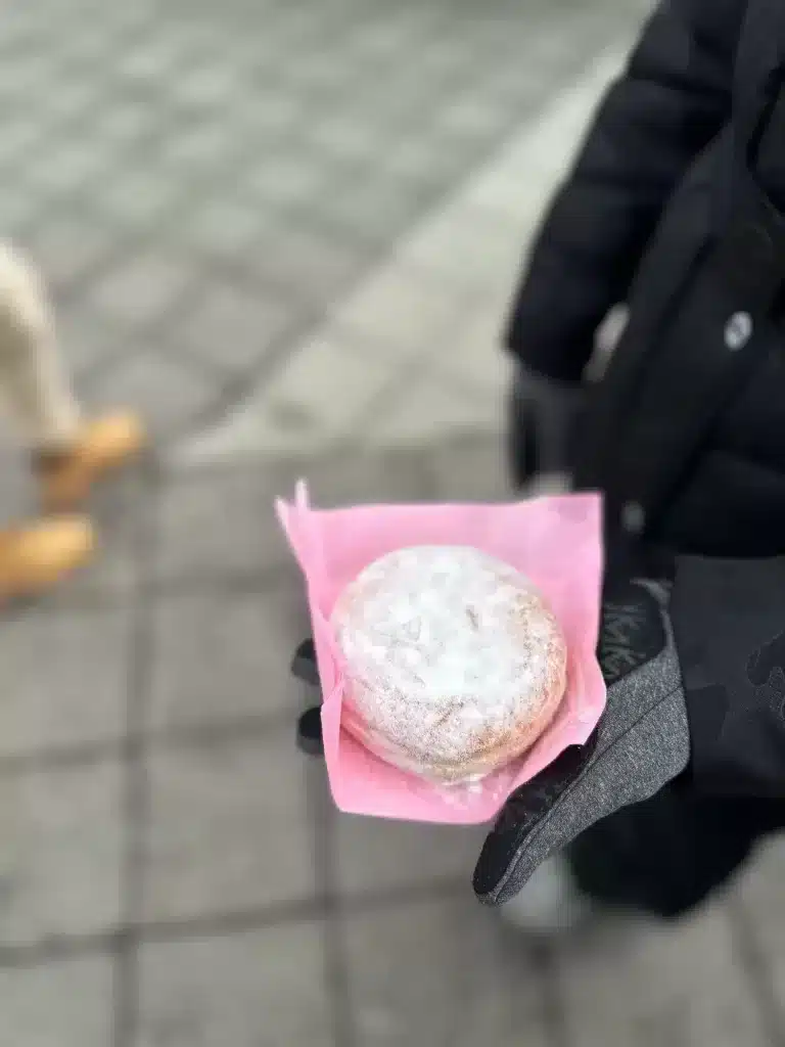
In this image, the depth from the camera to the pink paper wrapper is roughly six hundred twenty-eight millimetres.
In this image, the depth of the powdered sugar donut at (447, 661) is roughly five hundred sixty-five millimetres.
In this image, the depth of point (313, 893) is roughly eight hundred sixty millimetres.
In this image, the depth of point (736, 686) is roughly five hundred sixty-two millimetres.
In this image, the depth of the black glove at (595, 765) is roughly five hundred fifty-five millimetres.
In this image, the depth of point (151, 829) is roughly eight hundred eighty-eight millimetres.
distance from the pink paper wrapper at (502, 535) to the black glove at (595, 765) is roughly one hundred fifteen millimetres
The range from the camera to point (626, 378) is six hundred seventy-six millimetres.
